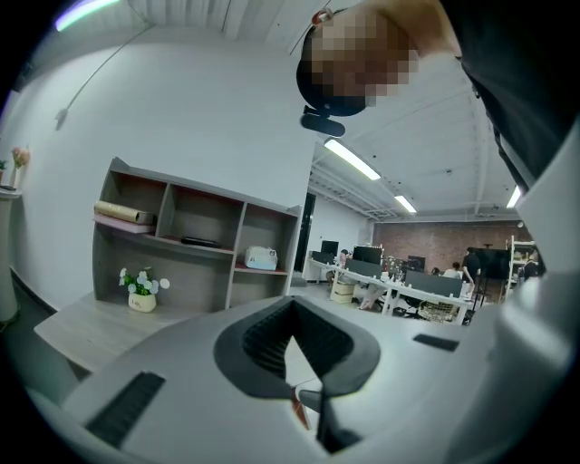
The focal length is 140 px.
Q: distance between pixel (189, 240) and pixel (242, 146), in meters? A rough figure will do. Tell me briefly.
approx 0.5m
Q: distance between pixel (316, 288) and pixel (333, 228), in meters? A rough figure will do. Tell me briefly.
approx 1.7m
Q: distance between pixel (266, 132) and pixel (330, 207), in meters? A rough figure will do. Tell me briefly.
approx 3.4m
Can you tell how far pixel (330, 207) is from the camera, in meters? A rough figure will do. Tell me briefly.
Somewhere near 3.8m.
